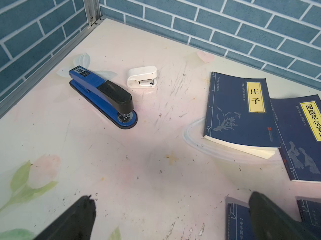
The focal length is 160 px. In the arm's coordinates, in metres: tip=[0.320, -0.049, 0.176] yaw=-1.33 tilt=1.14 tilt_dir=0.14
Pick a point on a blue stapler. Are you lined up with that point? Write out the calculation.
Blue stapler: at (102, 96)
Going straight down, the gripper lands at: (144, 222)
Offset right in the picture: about -0.093 m
Offset up in the picture: about 0.164 m
Picture right, in the arm's axes = (cos(yaw), sin(yaw)) = (cos(-1.33), sin(-1.33)) = (0.238, -0.971)
Picture up, in the arm's axes = (-sin(yaw), cos(yaw)) = (0.971, 0.238)
Move = offset right * picture right + offset up * picture up = -0.093 * (0.238, -0.971) + 0.164 * (0.971, 0.238) = (0.137, 0.129) m
New position = tip + move = (0.320, -0.049) + (0.137, 0.129) = (0.457, 0.080) m
Distance to move = sqrt(0.137^2 + 0.129^2) = 0.188 m
Lined up (within 0.02 m)? 0.188 >= 0.02, so no
